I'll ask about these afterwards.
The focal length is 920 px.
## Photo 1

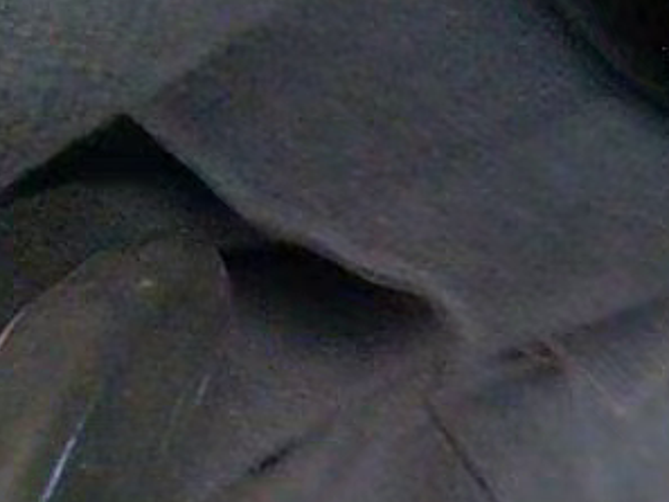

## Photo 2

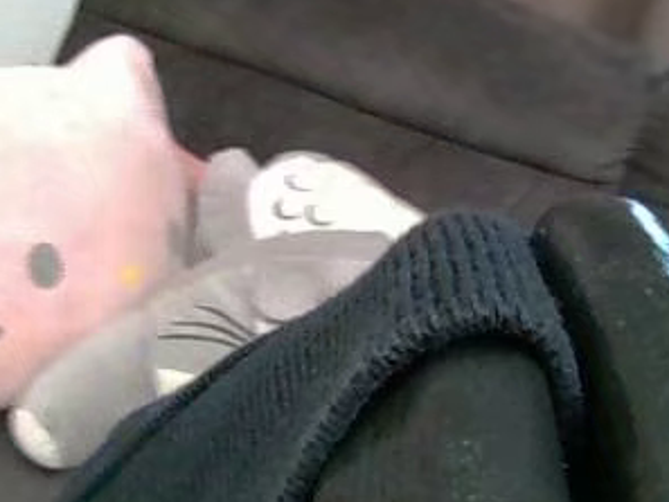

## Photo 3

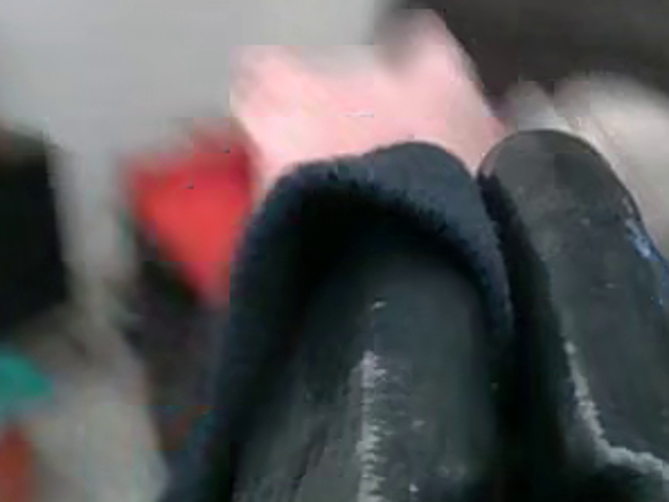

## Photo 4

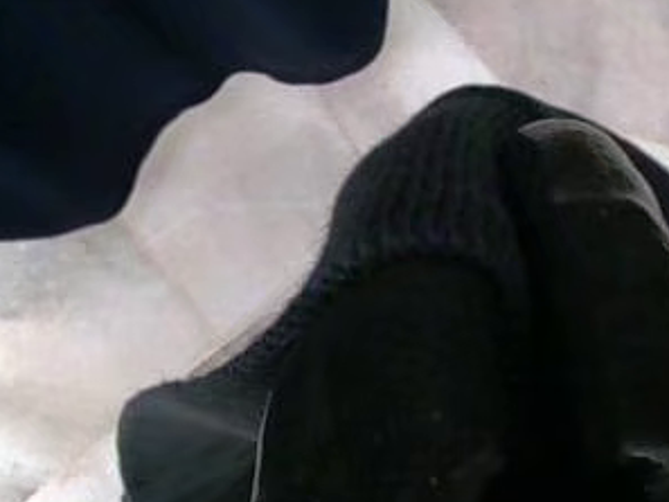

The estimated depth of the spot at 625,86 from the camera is 27 inches.
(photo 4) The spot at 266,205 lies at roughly 28 inches from the camera.
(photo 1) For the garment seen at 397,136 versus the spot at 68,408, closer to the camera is the spot at 68,408.
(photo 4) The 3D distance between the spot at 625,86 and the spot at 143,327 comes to 16 inches.
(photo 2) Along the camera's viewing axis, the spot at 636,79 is 44 inches out.
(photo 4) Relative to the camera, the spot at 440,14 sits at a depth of 29 inches.
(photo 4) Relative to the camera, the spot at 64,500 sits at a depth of 26 inches.
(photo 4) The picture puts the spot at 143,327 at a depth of 28 inches.
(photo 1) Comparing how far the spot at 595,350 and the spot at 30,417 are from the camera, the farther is the spot at 595,350.
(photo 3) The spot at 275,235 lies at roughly 3 inches from the camera.
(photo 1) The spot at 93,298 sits 3 inches from the camera.
